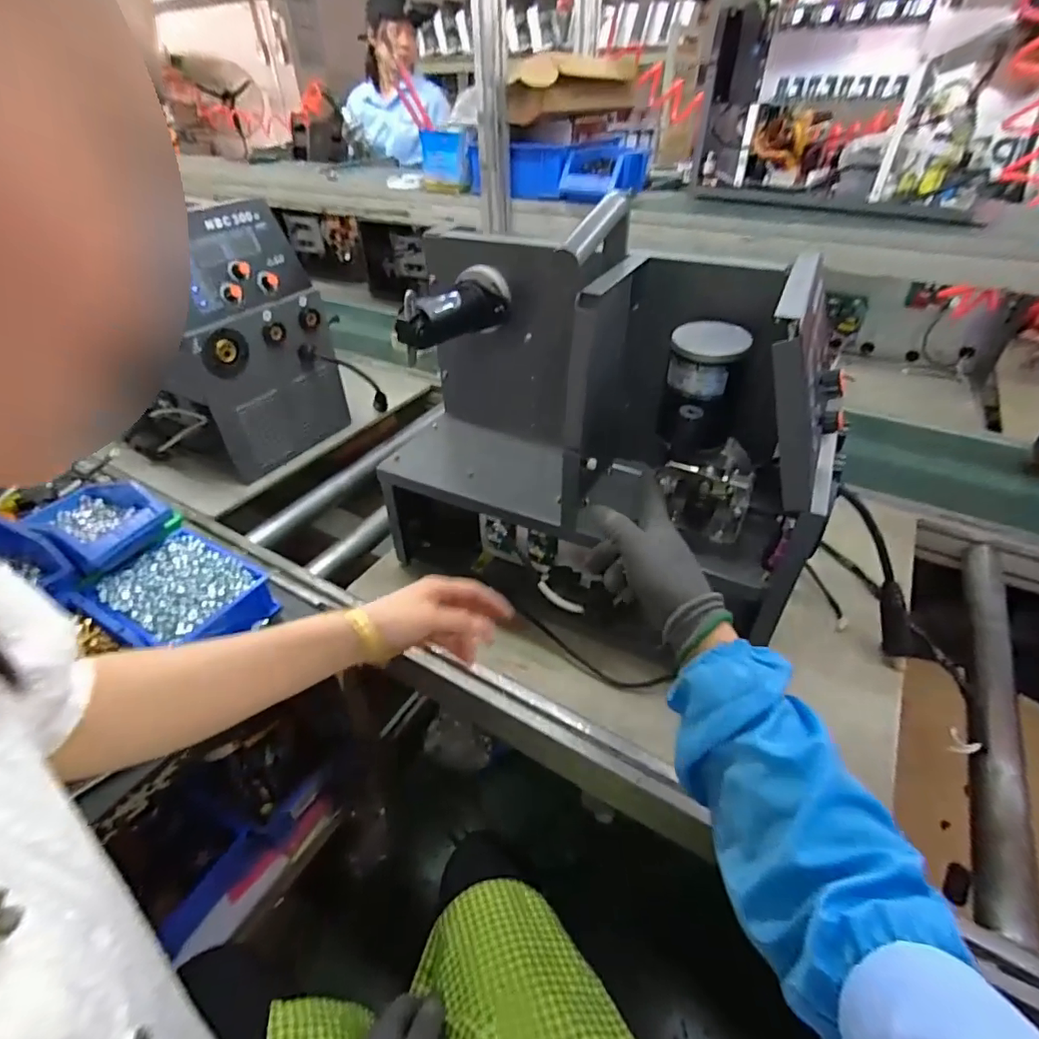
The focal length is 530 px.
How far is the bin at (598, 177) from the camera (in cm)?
93.4
